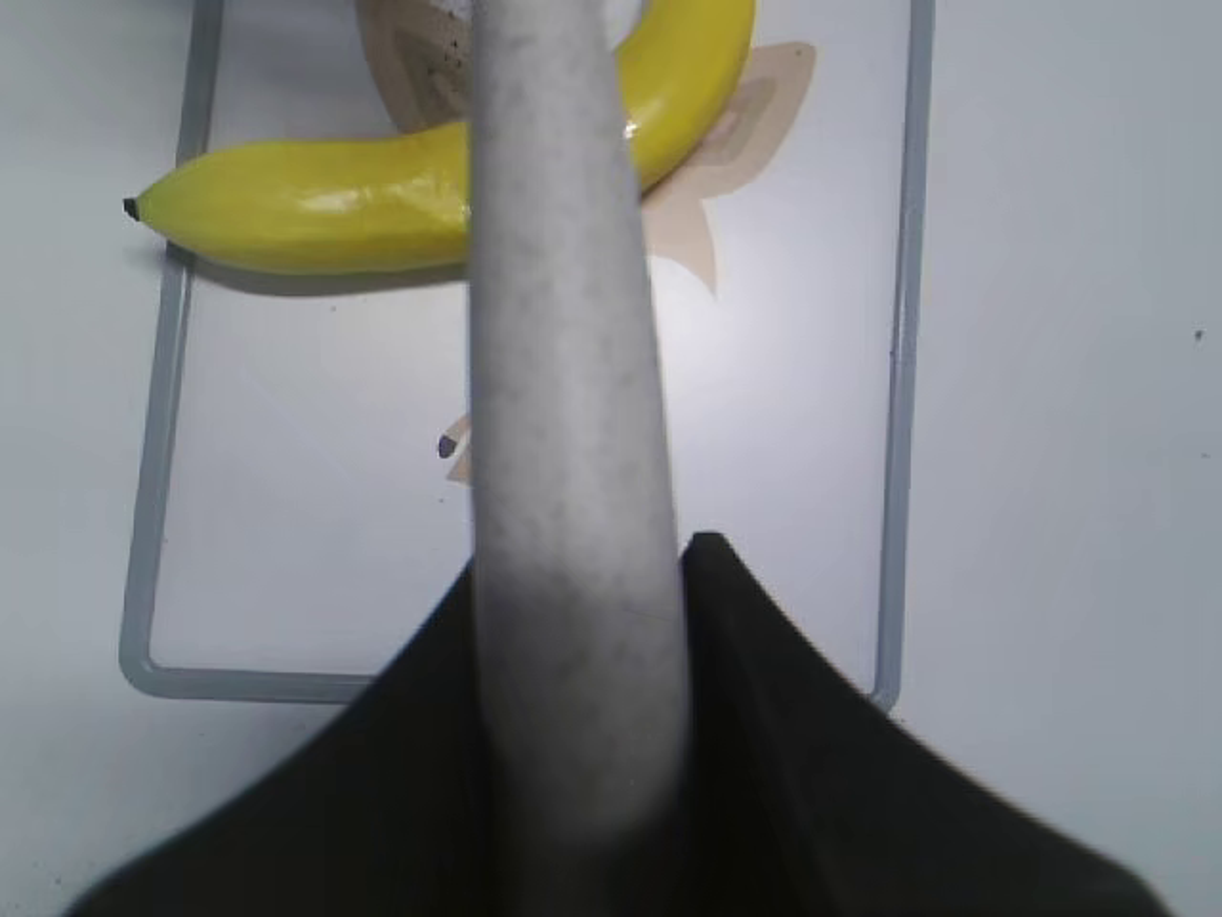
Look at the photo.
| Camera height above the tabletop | 27.9 cm |
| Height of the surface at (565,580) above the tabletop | 19.6 cm |
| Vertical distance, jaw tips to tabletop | 15.8 cm |
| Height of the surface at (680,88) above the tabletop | 3.2 cm |
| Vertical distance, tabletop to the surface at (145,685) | 0.0 cm |
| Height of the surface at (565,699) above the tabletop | 19.8 cm |
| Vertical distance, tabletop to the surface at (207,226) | 3.2 cm |
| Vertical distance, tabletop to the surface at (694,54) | 3.2 cm |
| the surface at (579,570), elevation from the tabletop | 19.6 cm |
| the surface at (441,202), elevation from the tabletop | 3.3 cm |
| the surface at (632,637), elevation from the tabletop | 19.7 cm |
